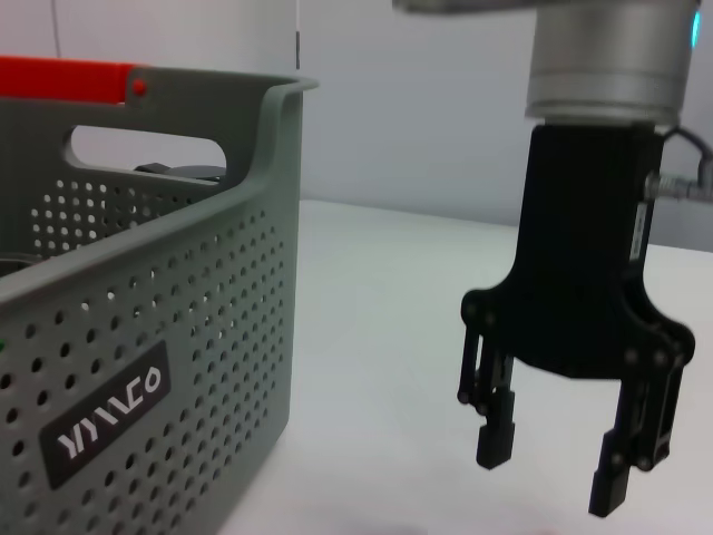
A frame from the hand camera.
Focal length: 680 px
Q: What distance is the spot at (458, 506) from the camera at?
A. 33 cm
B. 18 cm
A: A. 33 cm
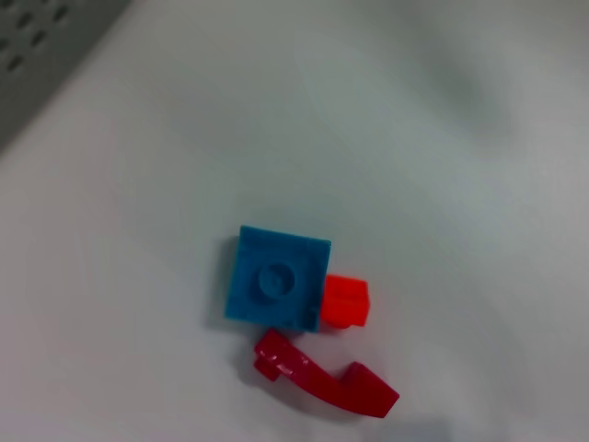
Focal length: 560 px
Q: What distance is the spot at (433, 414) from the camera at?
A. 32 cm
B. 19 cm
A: B. 19 cm
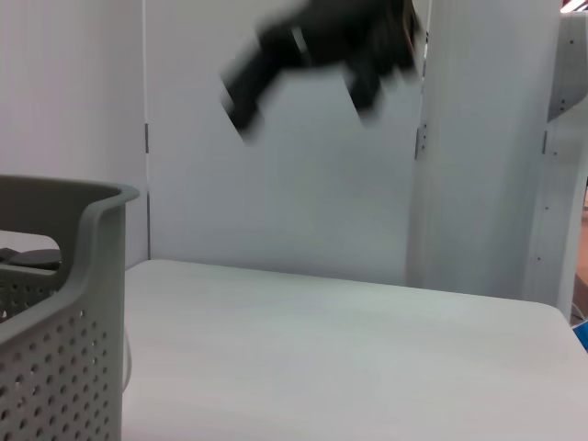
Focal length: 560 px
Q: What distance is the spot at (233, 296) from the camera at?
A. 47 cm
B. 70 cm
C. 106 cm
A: B. 70 cm
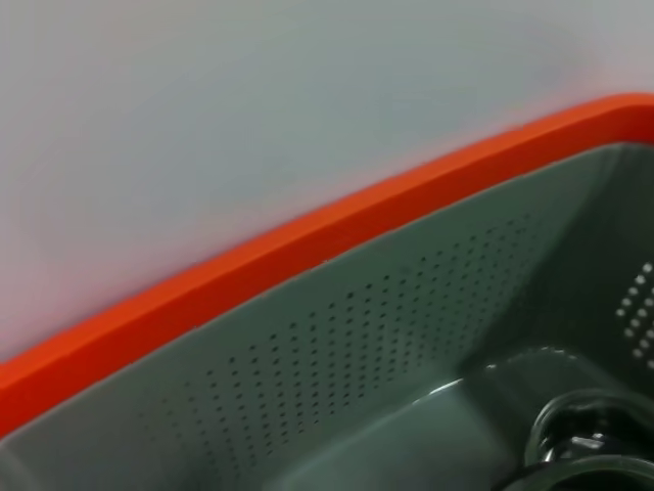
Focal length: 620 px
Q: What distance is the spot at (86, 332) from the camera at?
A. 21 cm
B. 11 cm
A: A. 21 cm
